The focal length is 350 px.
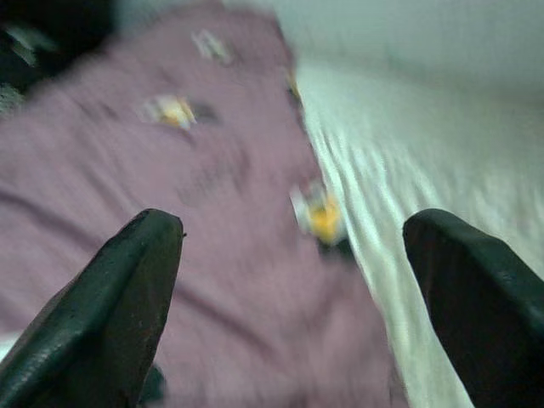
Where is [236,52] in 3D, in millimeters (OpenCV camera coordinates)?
(-103, -435, 1001)

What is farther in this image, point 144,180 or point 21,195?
point 144,180

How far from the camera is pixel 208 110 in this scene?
61.5 centimetres

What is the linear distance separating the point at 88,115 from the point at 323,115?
47.2 centimetres

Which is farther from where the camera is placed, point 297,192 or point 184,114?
point 184,114

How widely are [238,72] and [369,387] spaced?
2.574ft

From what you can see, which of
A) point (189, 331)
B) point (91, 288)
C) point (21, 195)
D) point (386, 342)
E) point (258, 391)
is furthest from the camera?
point (21, 195)

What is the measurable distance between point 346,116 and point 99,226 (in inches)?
24.68

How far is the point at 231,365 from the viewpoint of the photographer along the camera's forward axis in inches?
8.42

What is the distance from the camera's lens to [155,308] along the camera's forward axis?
0.261ft

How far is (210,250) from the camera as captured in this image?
30.8cm

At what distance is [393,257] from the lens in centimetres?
38.6

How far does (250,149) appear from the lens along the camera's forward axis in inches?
19.49

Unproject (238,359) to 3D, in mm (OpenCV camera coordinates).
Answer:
(-21, 99, 219)

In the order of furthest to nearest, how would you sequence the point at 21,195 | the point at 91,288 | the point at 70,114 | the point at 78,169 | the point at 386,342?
the point at 70,114
the point at 78,169
the point at 21,195
the point at 386,342
the point at 91,288

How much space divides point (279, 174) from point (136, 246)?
37.8cm

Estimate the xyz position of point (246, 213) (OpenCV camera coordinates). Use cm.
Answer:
(-2.7, 1.2, 36.4)

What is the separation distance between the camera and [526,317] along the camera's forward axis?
0.058 metres

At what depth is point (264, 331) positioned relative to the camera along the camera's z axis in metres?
0.241

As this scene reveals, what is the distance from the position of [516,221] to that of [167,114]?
0.560 metres

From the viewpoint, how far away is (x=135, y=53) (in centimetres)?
84.9

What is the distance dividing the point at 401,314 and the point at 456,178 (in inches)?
14.73
